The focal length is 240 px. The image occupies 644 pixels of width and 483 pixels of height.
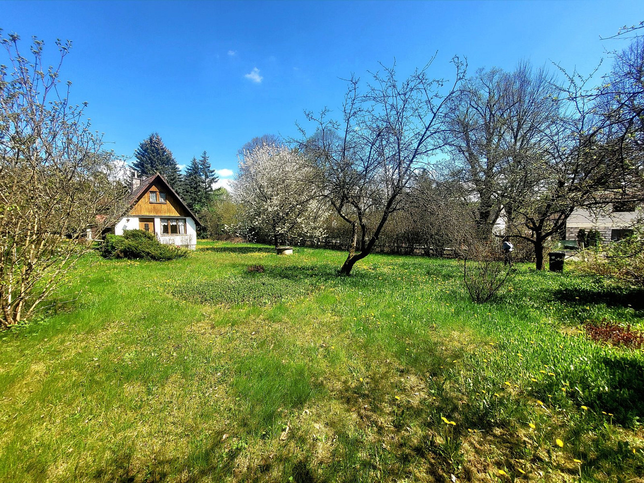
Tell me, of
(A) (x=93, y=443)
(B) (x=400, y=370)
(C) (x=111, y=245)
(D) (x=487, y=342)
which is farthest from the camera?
(C) (x=111, y=245)

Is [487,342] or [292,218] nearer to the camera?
[487,342]

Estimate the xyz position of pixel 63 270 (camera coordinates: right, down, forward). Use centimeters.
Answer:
(-442, 50, 406)

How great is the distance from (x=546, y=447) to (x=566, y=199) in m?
4.10

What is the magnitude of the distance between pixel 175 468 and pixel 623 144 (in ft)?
22.1

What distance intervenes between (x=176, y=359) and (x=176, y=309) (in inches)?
82.6

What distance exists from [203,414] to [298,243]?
20721 millimetres

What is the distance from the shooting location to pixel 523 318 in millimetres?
4711

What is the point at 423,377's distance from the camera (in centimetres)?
310

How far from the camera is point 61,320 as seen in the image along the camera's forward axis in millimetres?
4078

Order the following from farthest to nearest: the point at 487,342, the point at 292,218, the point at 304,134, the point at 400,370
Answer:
the point at 292,218
the point at 304,134
the point at 487,342
the point at 400,370

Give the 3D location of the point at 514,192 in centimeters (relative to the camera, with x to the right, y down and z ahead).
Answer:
(593, -151, 731)

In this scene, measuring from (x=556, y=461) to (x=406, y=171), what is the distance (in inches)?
264

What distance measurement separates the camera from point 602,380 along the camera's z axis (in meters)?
2.65

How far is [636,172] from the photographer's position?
3502mm

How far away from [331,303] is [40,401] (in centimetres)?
453

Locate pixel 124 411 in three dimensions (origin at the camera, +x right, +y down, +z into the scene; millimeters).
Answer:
(-1978, 1709, 2383)

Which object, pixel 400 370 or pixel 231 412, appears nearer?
pixel 231 412

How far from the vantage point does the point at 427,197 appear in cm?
718

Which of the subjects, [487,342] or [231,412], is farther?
[487,342]

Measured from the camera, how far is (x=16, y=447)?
6.30ft

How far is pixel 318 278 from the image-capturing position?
8227 mm

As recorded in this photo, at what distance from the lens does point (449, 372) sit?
313 cm
